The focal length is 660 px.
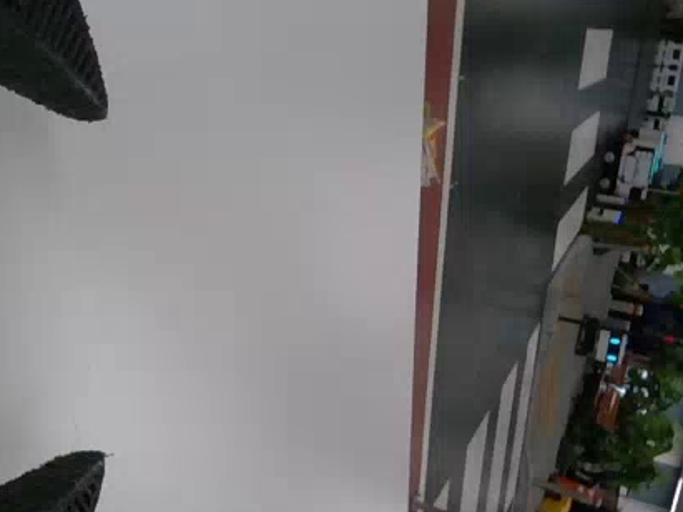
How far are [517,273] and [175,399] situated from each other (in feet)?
16.927

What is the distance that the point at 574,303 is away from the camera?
825.0 centimetres

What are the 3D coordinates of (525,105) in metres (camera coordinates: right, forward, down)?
(1.282, 4.528, -1.042)

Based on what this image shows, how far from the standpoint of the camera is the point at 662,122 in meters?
11.055

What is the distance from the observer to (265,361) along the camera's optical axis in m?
0.385

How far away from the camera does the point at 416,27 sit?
0.489m

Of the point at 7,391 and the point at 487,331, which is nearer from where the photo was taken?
the point at 7,391

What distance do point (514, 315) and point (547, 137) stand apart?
1.500 m

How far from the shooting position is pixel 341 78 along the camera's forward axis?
403 millimetres

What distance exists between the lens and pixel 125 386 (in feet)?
0.938

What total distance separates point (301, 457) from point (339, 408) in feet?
0.180

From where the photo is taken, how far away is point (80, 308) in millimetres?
256

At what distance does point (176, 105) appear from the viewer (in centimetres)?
28.2

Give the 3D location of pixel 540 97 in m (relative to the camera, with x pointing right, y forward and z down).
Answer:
(1.499, 4.896, -1.190)

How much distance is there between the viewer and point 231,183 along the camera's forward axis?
32.6 cm

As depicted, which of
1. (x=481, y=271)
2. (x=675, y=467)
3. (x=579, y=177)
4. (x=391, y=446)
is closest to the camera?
(x=391, y=446)

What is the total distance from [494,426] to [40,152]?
18.678ft

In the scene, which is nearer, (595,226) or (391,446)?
(391,446)

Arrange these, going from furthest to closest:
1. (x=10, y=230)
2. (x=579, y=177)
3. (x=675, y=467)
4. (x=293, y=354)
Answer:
(x=675, y=467) → (x=579, y=177) → (x=293, y=354) → (x=10, y=230)

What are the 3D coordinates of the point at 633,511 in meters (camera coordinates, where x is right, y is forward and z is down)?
(4.696, 10.086, 4.101)

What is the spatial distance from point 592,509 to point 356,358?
10114 mm

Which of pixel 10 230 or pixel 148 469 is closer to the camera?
pixel 10 230

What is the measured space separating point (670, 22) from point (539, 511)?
27.608ft
